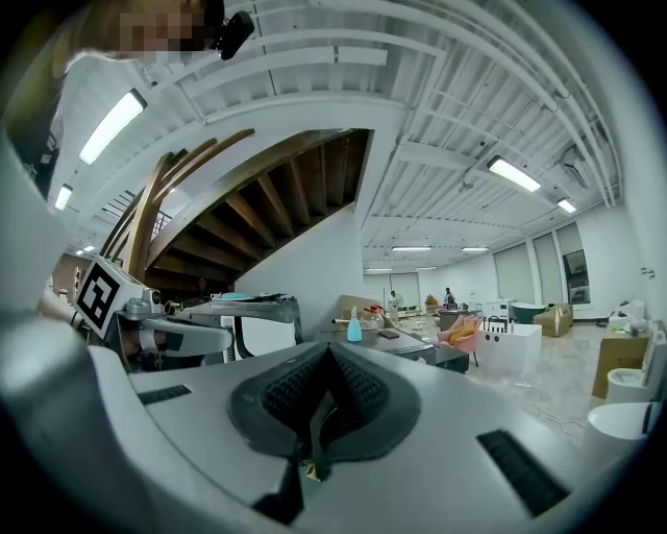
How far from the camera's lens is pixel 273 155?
97.9 centimetres

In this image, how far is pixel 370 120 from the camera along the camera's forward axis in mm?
968

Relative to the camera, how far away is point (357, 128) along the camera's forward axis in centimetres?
105.3

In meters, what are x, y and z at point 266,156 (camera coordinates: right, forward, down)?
(-0.504, 0.976, -0.789)

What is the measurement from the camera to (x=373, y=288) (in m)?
6.281

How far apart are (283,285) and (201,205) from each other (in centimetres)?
143.9

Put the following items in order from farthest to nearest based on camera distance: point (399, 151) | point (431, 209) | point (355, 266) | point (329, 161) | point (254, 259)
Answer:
point (431, 209) > point (355, 266) > point (254, 259) > point (329, 161) > point (399, 151)

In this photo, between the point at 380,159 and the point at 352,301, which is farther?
the point at 352,301

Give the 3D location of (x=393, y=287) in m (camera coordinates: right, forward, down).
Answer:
(2.505, 6.269, 1.034)

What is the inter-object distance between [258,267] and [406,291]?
6030 millimetres

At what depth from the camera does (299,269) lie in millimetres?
2169

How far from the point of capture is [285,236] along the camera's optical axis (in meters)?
2.170

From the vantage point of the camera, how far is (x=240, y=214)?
1192 millimetres

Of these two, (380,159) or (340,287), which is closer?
(380,159)

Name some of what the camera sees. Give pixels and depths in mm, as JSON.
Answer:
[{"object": "blue bottle", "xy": [354, 329], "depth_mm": 887}]

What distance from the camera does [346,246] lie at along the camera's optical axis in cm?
236.0

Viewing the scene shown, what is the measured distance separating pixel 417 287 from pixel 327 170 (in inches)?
250.66

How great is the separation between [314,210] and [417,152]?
4.835 ft
